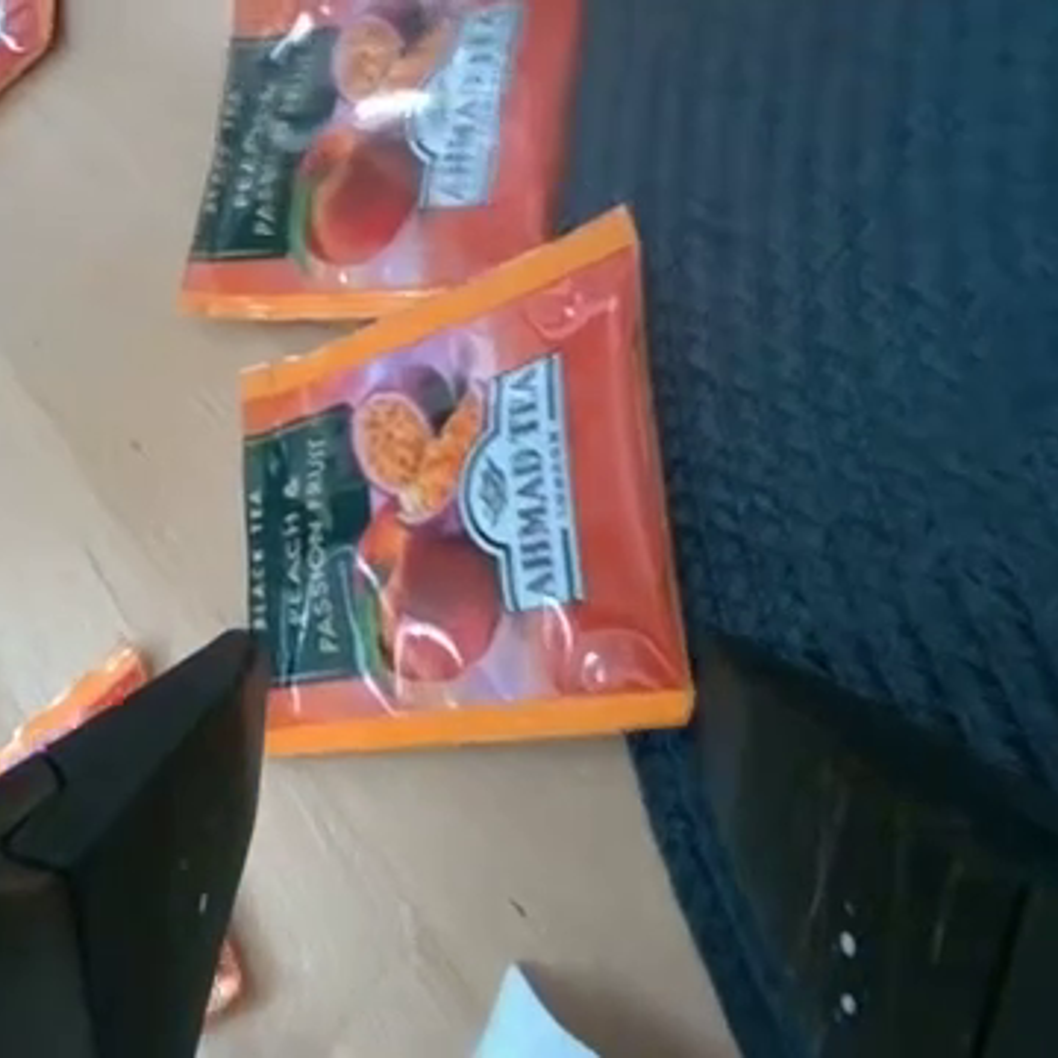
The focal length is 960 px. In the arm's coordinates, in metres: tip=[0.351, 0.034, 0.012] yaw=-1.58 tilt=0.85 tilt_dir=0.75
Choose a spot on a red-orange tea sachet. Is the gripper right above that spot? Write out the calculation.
Red-orange tea sachet: pixel (459, 553)
Going straight down, the gripper lands at: (551, 691)
Error right in the image ≈ -0.013 m
Error up in the image ≈ 0.019 m
Image right, in the arm's axes = (cos(yaw), sin(yaw)) = (cos(-1.58), sin(-1.58)) = (-0.009, -1.000)
Image up, in the arm's axes = (-sin(yaw), cos(yaw)) = (1.000, -0.009)
Move = error right × image right + error up × image up = -0.013 × (-0.009, -1.000) + 0.019 × (1.000, -0.009) = (0.019, 0.013) m
New position = tip + move = (0.351, 0.034) + (0.019, 0.013) = (0.370, 0.047) m
Distance to move = √(0.019² + 0.013²) = 0.023 m
Lined up (within 0.02 m)? 0.023 ≥ 0.02, so no
